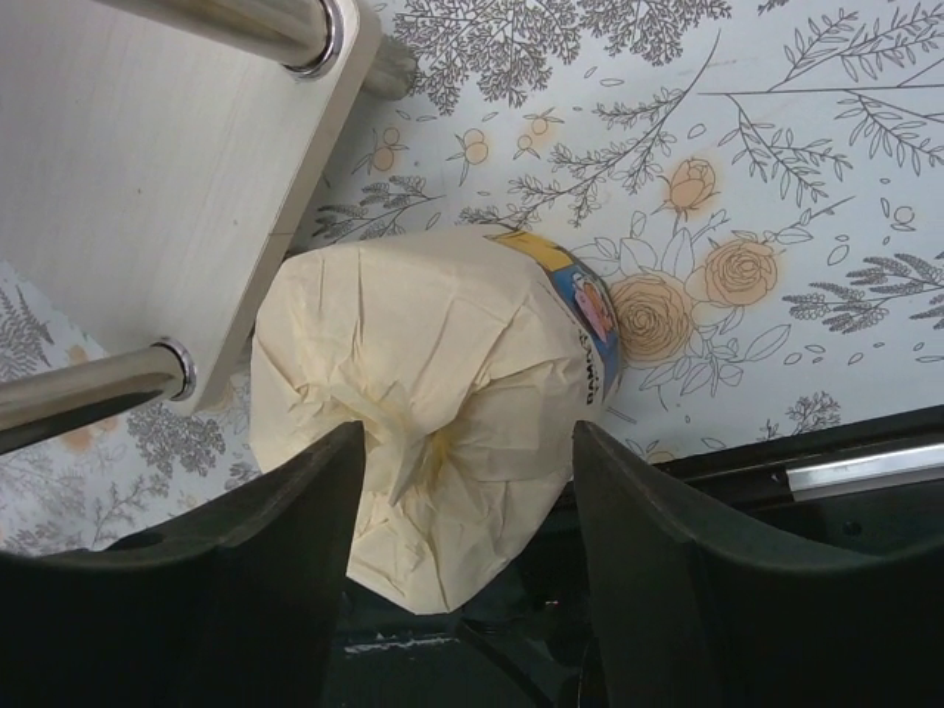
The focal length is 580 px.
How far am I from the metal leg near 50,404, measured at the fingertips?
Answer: around 166 millimeters
